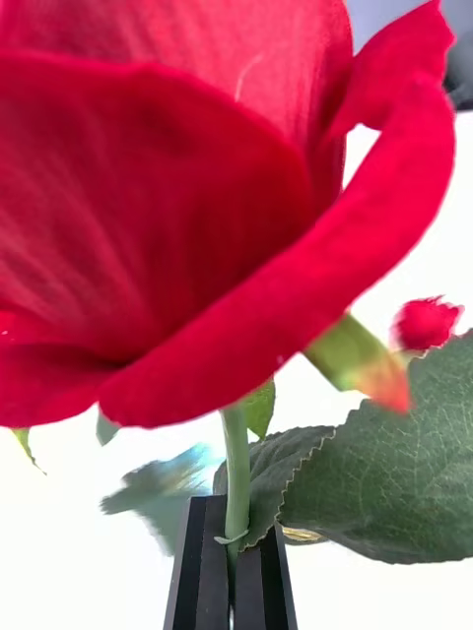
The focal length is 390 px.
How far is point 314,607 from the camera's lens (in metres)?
0.31

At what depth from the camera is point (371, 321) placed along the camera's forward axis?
438 millimetres

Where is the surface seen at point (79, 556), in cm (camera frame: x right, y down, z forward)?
(-11.6, 18.1, 28.6)

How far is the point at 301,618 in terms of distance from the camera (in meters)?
0.30

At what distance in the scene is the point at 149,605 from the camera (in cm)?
28.4

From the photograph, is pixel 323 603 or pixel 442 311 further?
pixel 442 311

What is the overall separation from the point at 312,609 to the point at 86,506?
7.91 inches

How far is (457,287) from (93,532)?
48.7cm

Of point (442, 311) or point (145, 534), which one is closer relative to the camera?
point (145, 534)

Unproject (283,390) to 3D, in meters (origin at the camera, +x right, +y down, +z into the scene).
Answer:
(0.048, 0.073, 0.377)

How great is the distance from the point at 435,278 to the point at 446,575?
1.064ft

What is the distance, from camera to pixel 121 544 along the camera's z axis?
0.29 m

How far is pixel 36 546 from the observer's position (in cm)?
28.1

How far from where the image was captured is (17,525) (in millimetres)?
284

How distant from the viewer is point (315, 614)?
0.31 meters

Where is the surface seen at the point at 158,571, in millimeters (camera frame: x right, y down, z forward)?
(-59, 198, 294)

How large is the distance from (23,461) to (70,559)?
0.08 m

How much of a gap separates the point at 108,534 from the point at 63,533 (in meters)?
0.03

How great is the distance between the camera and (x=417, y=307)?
1.298 ft

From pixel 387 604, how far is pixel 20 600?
29.0cm
